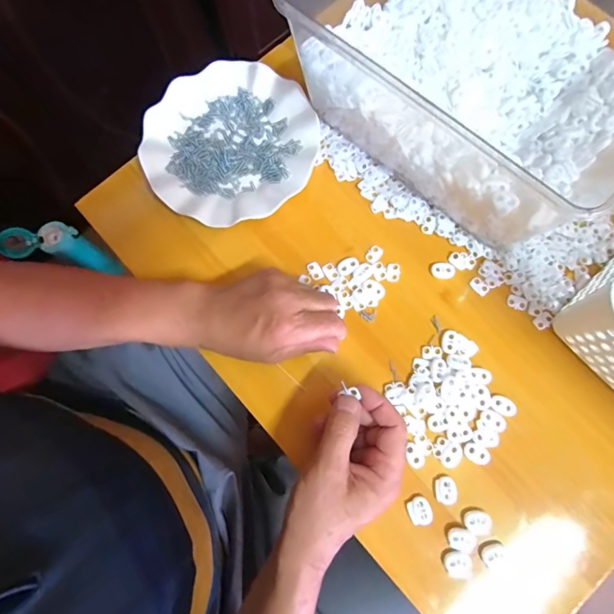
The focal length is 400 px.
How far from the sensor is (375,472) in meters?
0.302

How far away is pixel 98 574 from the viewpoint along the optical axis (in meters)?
0.259

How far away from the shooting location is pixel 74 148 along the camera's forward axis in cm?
75.0

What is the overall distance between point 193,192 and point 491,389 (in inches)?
13.86

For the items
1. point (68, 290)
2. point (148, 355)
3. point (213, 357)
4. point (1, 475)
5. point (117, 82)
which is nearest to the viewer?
point (1, 475)

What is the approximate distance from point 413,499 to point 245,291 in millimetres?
233

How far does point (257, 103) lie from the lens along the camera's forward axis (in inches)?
17.48

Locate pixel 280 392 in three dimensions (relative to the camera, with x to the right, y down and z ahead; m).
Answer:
(-0.025, 0.082, 0.384)

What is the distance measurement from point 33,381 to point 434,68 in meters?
0.527

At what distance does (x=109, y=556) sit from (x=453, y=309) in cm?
34.6

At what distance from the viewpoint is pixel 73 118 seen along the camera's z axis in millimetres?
709

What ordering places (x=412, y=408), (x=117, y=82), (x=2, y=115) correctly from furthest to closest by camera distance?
(x=117, y=82), (x=2, y=115), (x=412, y=408)

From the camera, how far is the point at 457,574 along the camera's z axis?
337 millimetres

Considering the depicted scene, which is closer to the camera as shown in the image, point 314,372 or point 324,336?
point 324,336

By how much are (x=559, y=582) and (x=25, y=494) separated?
1.383 feet

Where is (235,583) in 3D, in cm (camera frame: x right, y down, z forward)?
(-7.0, 27.0, 39.4)

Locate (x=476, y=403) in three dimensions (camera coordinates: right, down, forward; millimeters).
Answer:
(155, 88, 369)

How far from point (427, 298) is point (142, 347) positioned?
315 mm

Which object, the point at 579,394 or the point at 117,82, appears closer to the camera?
the point at 579,394

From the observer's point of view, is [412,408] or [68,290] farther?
[412,408]

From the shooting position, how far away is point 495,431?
0.362 meters

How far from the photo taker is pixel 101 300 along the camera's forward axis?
34.1 cm

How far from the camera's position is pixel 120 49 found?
0.664m
